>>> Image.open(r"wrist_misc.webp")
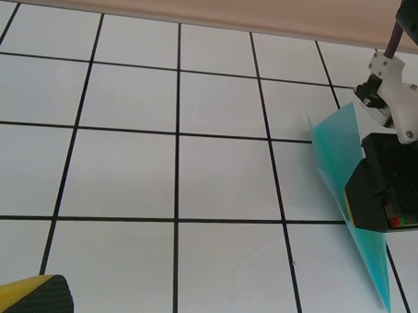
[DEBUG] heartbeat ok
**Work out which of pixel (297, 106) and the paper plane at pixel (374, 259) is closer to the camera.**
The paper plane at pixel (374, 259).

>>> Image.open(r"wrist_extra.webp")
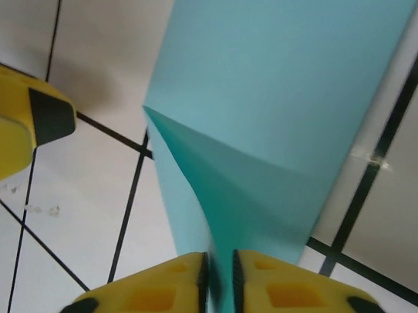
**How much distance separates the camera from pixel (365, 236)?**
Approximately 10 cm.

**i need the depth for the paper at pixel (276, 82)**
Approximately 12 cm.

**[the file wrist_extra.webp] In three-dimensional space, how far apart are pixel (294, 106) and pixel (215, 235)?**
Approximately 6 cm.

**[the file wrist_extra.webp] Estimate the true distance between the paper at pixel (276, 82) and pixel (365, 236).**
Approximately 6 cm.

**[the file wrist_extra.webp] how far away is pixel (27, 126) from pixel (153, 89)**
Approximately 6 cm.

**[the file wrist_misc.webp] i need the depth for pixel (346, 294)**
Approximately 30 cm.

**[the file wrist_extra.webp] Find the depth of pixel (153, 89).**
Approximately 15 cm.

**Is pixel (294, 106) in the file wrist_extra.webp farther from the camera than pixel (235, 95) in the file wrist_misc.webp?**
No.

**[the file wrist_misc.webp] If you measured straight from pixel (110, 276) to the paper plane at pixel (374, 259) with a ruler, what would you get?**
Approximately 22 cm.

